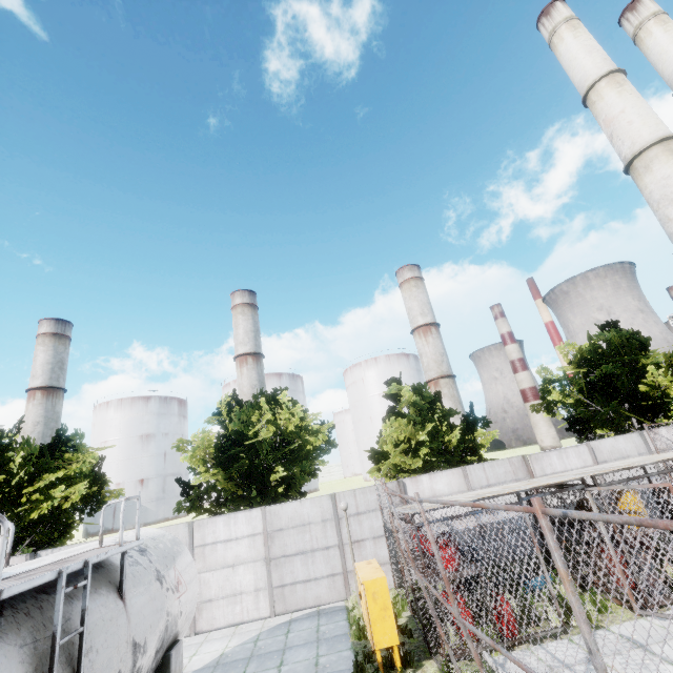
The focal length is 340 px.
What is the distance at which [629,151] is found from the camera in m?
20.1

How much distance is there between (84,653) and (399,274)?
72442 millimetres

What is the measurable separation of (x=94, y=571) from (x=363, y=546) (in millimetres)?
10164

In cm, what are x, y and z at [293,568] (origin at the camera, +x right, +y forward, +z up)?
(-166, 1308, -901)

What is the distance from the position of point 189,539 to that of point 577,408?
21.1m

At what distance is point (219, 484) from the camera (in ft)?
50.2

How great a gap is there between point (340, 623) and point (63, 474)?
47.6 feet

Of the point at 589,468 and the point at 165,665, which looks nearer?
the point at 165,665

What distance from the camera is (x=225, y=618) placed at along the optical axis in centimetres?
1246

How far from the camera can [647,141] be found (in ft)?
63.5

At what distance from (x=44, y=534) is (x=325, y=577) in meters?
12.5

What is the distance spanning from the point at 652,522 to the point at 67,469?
783 inches

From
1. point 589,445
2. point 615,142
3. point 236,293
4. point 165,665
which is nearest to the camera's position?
point 165,665

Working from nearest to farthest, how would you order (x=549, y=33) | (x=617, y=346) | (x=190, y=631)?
(x=190, y=631)
(x=617, y=346)
(x=549, y=33)

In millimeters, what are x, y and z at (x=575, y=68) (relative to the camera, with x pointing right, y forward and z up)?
(16296, 22922, 18230)

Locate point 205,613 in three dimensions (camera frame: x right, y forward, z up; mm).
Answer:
(-4860, 12492, -10287)

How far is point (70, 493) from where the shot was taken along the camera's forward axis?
1631 centimetres

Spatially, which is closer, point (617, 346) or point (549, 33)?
point (617, 346)

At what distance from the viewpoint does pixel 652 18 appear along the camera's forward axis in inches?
961

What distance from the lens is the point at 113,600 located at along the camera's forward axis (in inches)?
223

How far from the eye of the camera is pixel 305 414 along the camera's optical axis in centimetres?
1936

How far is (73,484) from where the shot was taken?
17.0m

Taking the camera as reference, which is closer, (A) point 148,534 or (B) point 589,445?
(A) point 148,534
